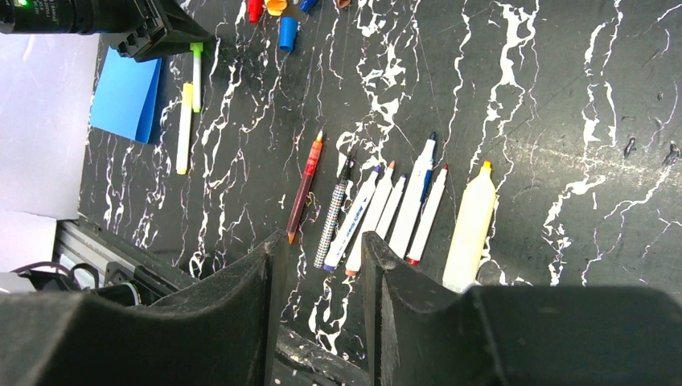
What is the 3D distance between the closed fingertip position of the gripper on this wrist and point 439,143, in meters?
0.179

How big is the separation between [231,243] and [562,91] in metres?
0.365

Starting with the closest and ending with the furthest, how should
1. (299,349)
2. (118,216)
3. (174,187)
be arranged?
(299,349)
(174,187)
(118,216)

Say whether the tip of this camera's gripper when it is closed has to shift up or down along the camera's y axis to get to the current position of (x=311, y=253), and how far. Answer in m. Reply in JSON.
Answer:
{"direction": "down", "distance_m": 0.040}

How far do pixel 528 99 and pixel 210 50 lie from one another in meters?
0.391

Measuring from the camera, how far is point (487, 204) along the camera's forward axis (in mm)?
259

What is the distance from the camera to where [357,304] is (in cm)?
32.7

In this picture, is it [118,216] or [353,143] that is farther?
[118,216]

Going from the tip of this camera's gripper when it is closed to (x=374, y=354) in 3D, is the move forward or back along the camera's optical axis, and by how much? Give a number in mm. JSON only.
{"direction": "back", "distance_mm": 49}

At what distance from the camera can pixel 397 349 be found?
0.208ft

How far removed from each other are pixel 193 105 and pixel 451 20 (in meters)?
0.342

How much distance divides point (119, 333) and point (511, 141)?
0.276 m

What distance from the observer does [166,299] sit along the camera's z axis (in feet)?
0.246

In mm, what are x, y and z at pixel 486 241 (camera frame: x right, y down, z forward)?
(112, 34, 269)

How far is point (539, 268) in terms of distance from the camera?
0.819 ft

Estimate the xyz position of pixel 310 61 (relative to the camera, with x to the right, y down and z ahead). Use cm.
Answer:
(-3.3, -14.2, 36.8)

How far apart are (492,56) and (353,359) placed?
289 millimetres

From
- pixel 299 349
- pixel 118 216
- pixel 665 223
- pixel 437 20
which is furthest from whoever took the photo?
pixel 118 216

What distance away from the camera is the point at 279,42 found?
1.228ft

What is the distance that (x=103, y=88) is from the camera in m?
0.573

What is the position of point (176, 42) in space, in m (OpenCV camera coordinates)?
(-0.198, -0.185, 0.415)

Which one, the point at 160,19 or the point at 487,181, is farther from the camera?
the point at 160,19

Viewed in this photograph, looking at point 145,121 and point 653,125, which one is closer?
point 653,125

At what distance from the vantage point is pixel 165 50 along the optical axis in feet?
1.392

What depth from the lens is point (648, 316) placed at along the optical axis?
32 mm

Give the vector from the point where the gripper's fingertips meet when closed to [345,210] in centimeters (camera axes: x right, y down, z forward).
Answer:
(1.1, -0.4, 18.9)

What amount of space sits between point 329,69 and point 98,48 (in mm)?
526
